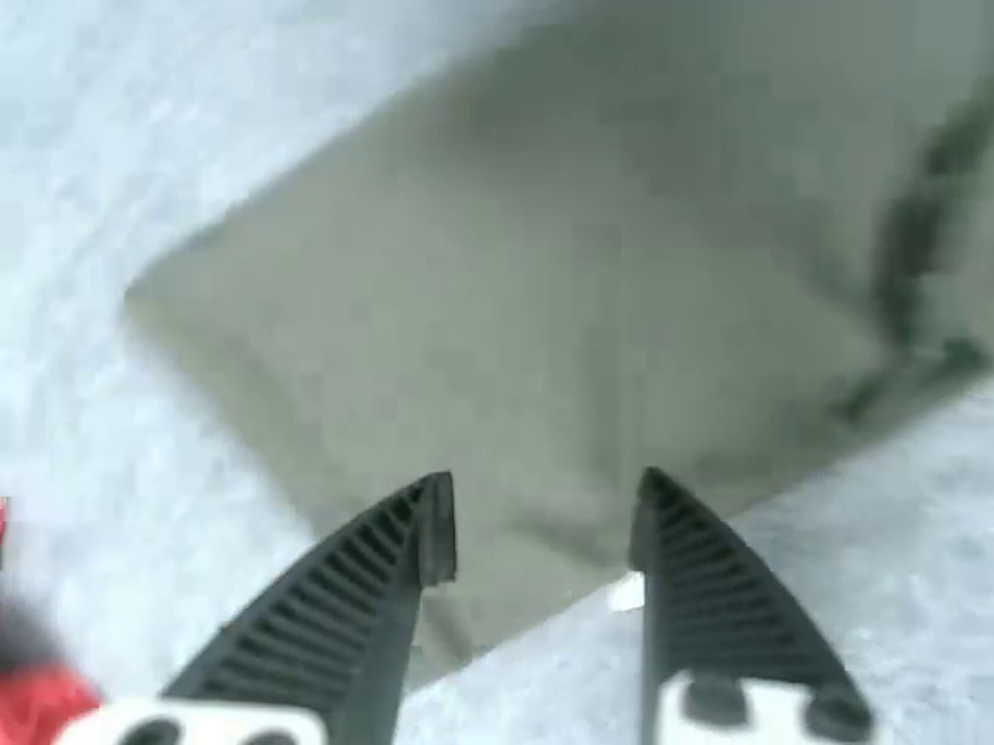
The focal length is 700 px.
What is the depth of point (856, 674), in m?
0.247
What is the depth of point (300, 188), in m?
0.201
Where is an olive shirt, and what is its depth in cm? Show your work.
Pixel: (545, 297)
Edges: (497, 42), (750, 505)
Size in pixels = √((750 − 497)² + (505 − 42)²) = 528 px
Real size ≈ 16.0 cm
Distance = focal length × real size / size in pixels = 700 × 16.0 / 528 = 21.2 cm
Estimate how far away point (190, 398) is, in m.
0.220
